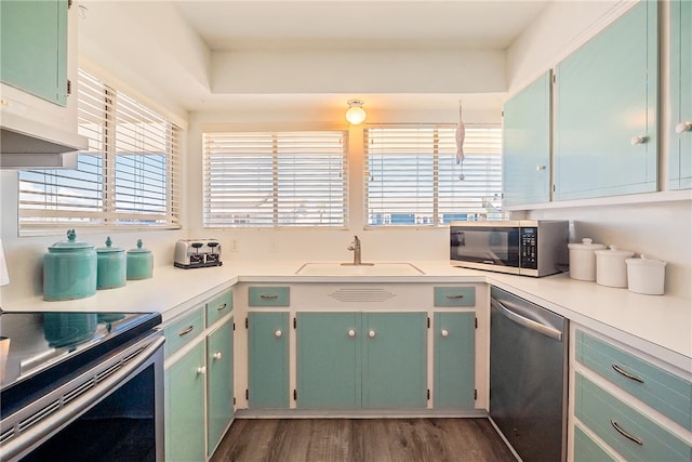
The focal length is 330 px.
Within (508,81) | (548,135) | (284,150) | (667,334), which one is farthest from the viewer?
(284,150)

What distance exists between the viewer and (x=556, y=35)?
1751 mm

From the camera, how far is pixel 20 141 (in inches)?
41.4

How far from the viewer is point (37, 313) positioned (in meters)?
1.06

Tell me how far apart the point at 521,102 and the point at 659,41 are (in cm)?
89

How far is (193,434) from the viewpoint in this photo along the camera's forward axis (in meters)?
1.44

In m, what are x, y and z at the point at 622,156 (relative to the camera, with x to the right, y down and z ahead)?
(1.14, -0.31, 1.34)

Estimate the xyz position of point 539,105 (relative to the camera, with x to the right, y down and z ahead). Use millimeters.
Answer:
(1117, -726, 1890)

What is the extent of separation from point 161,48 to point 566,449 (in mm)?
2550

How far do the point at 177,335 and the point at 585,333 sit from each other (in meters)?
1.56

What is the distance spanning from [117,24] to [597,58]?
2.14m

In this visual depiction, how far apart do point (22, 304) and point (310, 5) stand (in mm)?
1918

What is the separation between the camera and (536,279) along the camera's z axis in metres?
1.77

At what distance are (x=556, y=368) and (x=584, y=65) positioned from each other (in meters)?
1.38

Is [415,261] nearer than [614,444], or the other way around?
[614,444]

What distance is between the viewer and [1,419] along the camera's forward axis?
58cm

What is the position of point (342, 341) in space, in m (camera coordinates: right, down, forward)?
(-0.02, 0.66, 1.96)

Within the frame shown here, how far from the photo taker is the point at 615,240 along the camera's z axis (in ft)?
5.61

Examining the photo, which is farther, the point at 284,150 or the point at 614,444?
the point at 284,150

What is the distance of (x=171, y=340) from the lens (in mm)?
1275

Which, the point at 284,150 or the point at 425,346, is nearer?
the point at 425,346

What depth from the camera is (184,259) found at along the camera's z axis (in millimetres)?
2180

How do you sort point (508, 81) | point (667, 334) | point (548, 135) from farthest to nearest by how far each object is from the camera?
1. point (508, 81)
2. point (548, 135)
3. point (667, 334)
